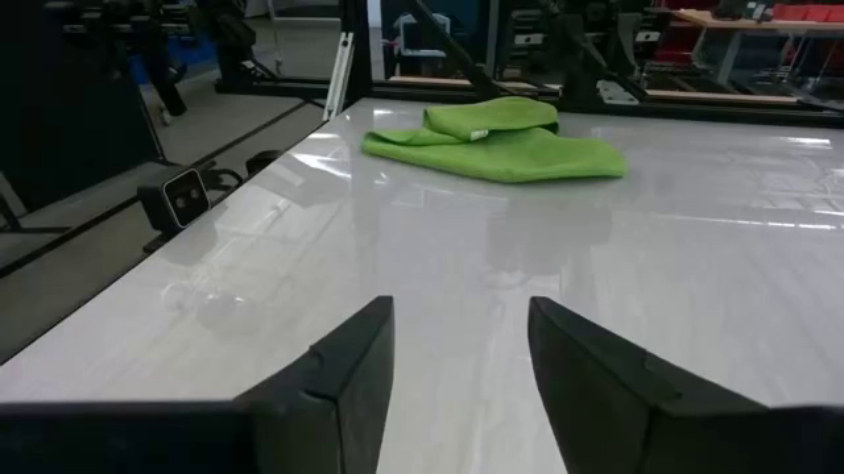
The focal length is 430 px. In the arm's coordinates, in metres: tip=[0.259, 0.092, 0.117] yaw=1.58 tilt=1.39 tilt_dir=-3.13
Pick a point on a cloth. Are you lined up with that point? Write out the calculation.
Cloth: at (491, 140)
Where the gripper would land, going straight down: below the picture
Error right in the picture ≈ 0.065 m
Error up in the picture ≈ 0.415 m
Picture right, in the arm's axes = (cos(yaw), sin(yaw)) = (cos(1.58), sin(1.58)) = (-0.009, 1.000)
Picture up, in the arm's axes = (-sin(yaw), cos(yaw)) = (-1.000, -0.009)
Move = error right * picture right + error up * picture up = 0.065 * (-0.009, 1.000) + 0.415 * (-1.000, -0.009) = (-0.416, 0.061) m
Goal = tip + move = (0.259, 0.092) + (-0.416, 0.061) = (-0.157, 0.153) m
Length of the move = sqrt((-0.416)^2 + 0.061^2) = 0.420 m
Lined up (within 0.02 m)? 0.420 >= 0.02, so no
